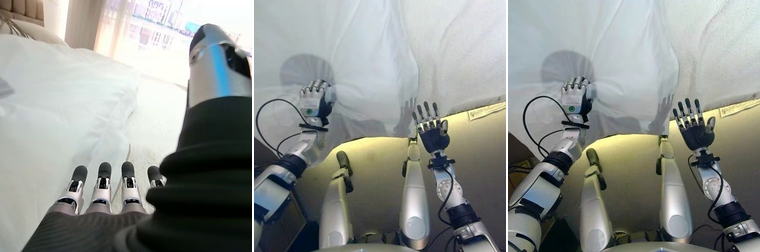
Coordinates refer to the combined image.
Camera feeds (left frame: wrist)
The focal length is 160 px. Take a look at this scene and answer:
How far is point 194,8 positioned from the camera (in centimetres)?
214.3

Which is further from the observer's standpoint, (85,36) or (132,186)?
(85,36)

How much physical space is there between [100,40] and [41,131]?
2.761 m

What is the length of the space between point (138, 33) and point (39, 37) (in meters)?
1.690

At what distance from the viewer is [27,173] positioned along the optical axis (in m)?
0.169

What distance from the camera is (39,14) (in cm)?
154.4

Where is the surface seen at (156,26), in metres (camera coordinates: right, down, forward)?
(0.427, -1.405, 2.349)

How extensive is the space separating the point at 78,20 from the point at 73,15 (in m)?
0.097

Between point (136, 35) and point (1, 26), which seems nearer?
point (1, 26)

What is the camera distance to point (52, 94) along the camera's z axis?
0.294 meters

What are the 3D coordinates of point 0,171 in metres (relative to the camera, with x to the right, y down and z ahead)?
(-0.132, 0.048, 0.163)

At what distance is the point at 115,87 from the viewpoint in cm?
42.9

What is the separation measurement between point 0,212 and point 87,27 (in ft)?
9.268

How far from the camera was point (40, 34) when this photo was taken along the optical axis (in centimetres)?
119.0

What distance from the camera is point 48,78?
344mm

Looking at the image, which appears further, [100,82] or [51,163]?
[100,82]

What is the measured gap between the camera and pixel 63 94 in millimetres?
305

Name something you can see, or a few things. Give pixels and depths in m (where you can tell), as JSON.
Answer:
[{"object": "white duvet", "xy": [54, 99], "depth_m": 0.281}, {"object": "bright curtained window", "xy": [148, 32]}, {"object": "tufted headboard", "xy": [12, 10], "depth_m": 1.229}]
